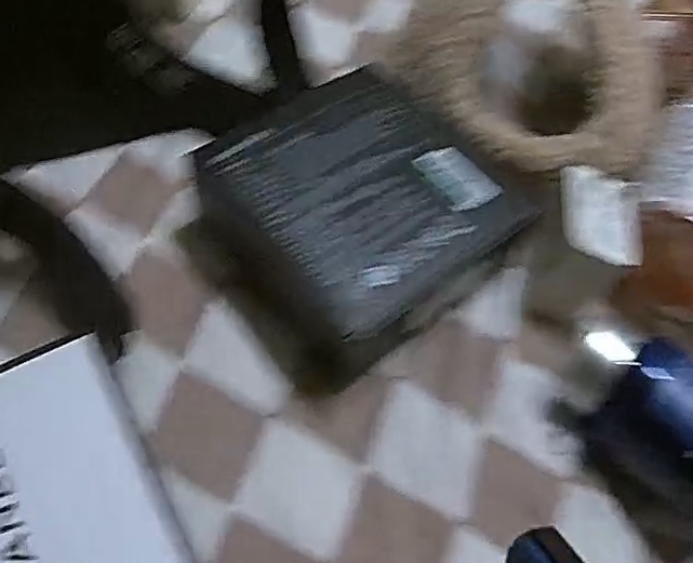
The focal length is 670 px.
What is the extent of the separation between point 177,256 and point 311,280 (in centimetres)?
8.7

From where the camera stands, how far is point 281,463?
0.261m

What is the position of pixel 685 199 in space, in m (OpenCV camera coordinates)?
(0.147, -0.037, 0.257)

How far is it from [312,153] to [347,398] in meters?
0.103

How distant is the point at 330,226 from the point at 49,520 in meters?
0.150

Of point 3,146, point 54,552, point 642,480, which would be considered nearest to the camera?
point 54,552

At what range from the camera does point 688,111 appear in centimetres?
29.2

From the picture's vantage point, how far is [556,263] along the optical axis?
0.267 meters

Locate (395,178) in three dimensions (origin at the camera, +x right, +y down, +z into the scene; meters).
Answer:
(0.021, -0.042, 0.272)

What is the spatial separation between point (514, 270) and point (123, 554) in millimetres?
206

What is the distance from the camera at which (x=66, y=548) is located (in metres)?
0.190

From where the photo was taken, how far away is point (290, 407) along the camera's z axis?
0.272m

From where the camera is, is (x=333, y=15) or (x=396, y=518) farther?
(x=333, y=15)

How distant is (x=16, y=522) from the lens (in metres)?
0.194

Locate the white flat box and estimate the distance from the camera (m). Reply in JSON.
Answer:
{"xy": [39, 540], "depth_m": 0.191}

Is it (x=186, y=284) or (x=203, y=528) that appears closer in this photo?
(x=203, y=528)

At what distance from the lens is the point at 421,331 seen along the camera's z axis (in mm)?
289

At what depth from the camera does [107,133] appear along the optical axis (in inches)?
12.89
